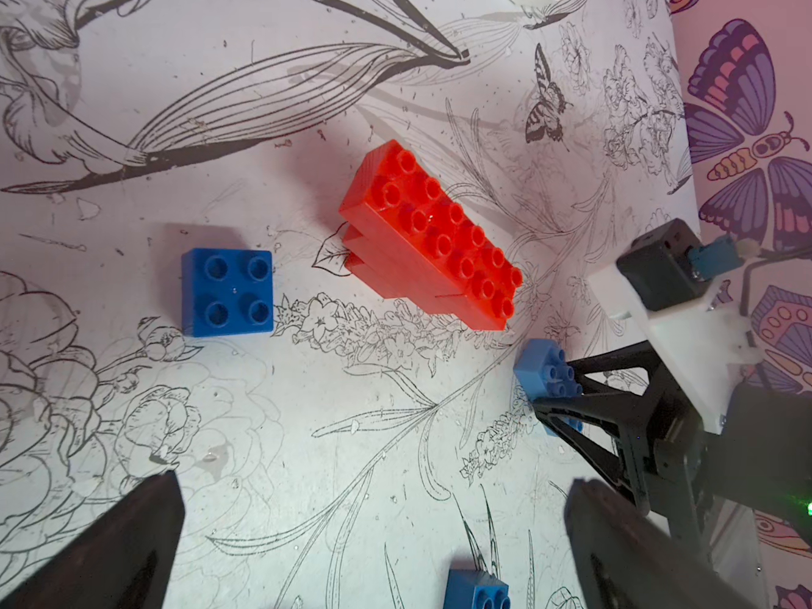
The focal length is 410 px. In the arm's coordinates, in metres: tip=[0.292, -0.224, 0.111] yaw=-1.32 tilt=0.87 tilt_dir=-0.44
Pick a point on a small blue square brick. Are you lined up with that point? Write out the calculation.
Small blue square brick: at (544, 373)
Where the gripper would land if lowered straight down: (233, 429)
Error right in the image ≈ 0.206 m
Error up in the image ≈ 0.013 m
Image right, in the arm's axes = (cos(yaw), sin(yaw)) = (cos(-1.32), sin(-1.32)) = (0.248, -0.969)
Image up, in the arm's axes = (-sin(yaw), cos(yaw)) = (0.969, 0.248)
Move = error right × image right + error up × image up = 0.206 × (0.248, -0.969) + 0.013 × (0.969, 0.248) = (0.064, -0.196) m
Goal = tip + move = (0.292, -0.224) + (0.064, -0.196) = (0.356, -0.420) m
Length of the move = √(0.064² + (-0.196)²) = 0.206 m
Lined up (within 0.02 m)? 0.206 ≥ 0.02, so no
